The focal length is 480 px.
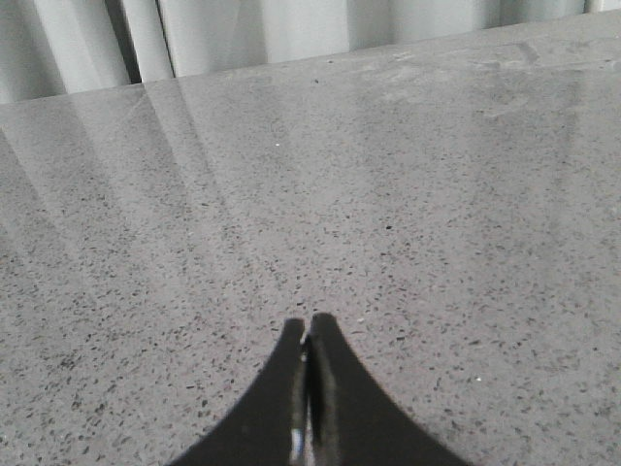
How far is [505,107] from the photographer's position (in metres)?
0.383

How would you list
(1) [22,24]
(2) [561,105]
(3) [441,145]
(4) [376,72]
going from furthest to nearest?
(1) [22,24]
(4) [376,72]
(2) [561,105]
(3) [441,145]

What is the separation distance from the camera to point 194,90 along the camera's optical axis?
0.556 metres

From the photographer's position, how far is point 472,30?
0.614 m

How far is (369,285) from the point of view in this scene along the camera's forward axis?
0.738 ft

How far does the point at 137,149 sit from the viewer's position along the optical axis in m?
0.424

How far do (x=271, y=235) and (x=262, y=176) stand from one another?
81 mm

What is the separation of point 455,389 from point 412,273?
67 millimetres

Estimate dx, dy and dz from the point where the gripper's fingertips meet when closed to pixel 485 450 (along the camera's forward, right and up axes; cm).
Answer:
(3.5, 5.3, -4.0)

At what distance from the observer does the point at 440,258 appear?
23.4 centimetres

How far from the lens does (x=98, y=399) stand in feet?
0.625

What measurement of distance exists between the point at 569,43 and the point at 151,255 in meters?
0.476

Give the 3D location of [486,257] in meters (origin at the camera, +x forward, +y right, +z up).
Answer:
(0.230, 0.086, -0.017)

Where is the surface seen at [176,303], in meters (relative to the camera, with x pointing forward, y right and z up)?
(0.234, -0.064, -0.040)

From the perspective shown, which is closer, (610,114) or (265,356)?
(265,356)

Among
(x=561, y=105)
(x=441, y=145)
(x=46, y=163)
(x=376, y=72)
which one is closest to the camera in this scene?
(x=441, y=145)

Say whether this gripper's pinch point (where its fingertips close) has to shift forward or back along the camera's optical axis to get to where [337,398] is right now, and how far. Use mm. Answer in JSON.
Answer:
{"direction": "back", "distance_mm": 39}

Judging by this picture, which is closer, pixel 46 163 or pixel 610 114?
pixel 610 114

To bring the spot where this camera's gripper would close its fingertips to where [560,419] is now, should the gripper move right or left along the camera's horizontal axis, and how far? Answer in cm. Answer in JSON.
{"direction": "right", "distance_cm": 7.9}

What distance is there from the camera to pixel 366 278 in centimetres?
23.0

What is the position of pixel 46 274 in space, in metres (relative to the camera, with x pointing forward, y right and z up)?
(0.274, -0.148, -0.030)

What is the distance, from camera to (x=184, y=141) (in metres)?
0.426

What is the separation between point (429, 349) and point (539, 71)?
1.174 feet

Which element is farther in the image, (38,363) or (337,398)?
(38,363)

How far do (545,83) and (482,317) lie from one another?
299mm

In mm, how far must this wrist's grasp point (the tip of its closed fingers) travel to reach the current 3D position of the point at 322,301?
104
